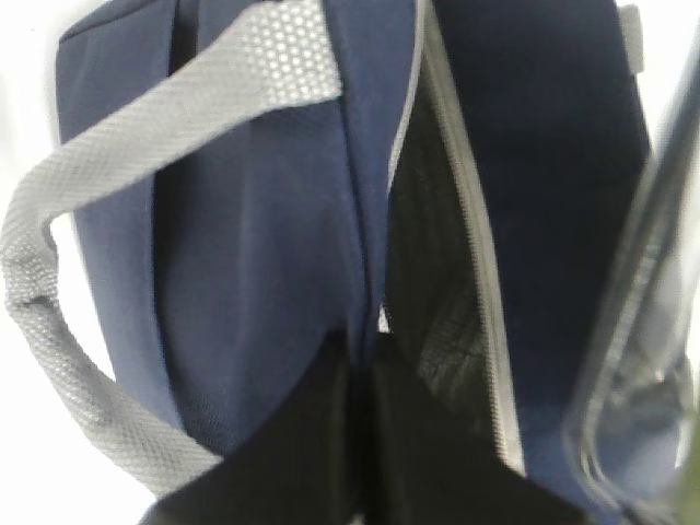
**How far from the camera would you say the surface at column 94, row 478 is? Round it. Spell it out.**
Thirty centimetres

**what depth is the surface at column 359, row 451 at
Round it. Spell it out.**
Ten centimetres

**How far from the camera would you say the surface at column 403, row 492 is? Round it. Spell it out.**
Six centimetres

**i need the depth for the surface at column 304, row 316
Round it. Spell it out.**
Twelve centimetres

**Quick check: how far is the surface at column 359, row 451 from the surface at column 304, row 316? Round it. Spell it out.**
Three centimetres

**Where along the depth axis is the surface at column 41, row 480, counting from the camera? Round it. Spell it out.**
Twenty-nine centimetres

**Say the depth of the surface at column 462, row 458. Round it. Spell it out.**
Seven centimetres

